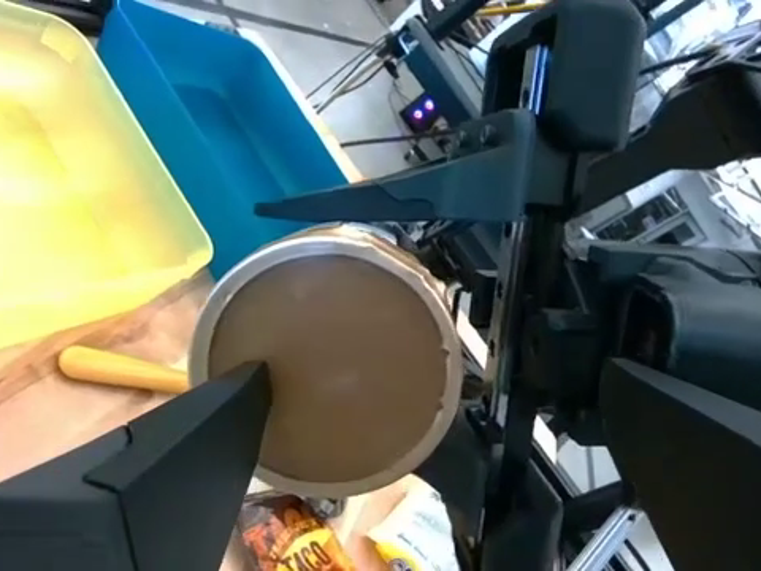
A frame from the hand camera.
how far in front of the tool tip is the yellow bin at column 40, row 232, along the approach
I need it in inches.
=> approx. 8.1 in
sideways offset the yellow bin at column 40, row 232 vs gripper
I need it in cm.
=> left: 22.2 cm
